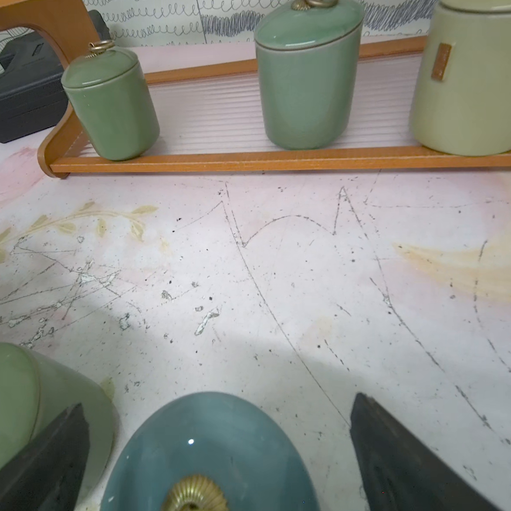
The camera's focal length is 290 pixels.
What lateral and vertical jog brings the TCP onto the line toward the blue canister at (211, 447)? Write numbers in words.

left: three millimetres; down: eleven millimetres

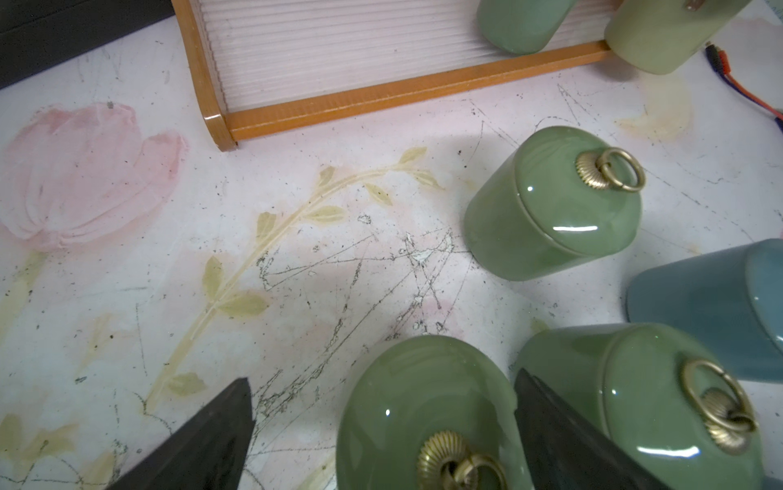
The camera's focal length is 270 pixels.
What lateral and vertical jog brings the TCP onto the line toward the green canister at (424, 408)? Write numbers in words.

right: thirteen millimetres; down: six millimetres

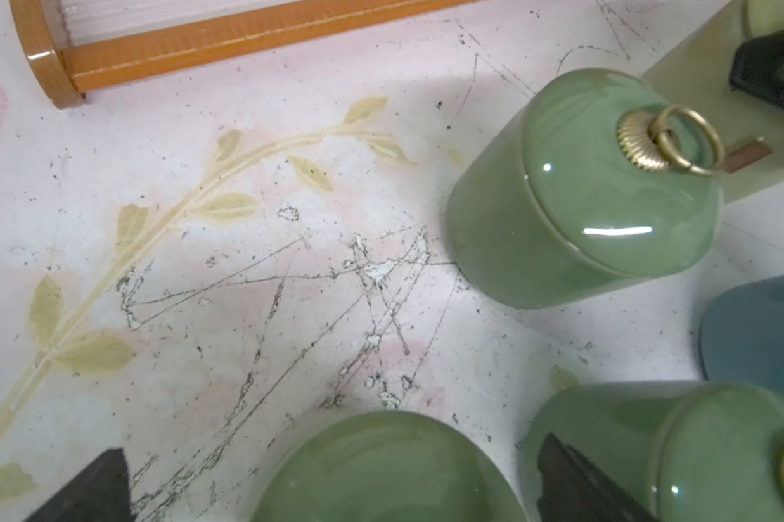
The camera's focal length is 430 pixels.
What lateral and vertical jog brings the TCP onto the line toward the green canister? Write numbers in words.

right: eleven millimetres; down: ten millimetres

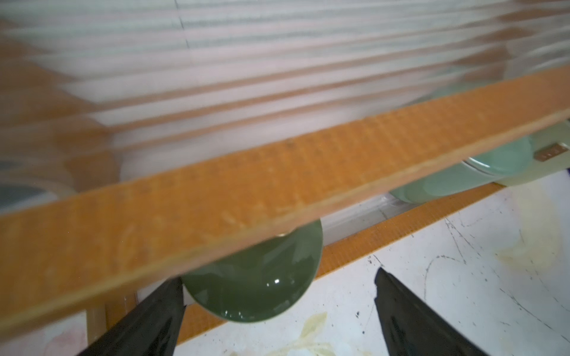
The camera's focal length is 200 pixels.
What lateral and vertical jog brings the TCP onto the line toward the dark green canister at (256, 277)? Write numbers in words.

left: eleven millimetres; up: ten millimetres

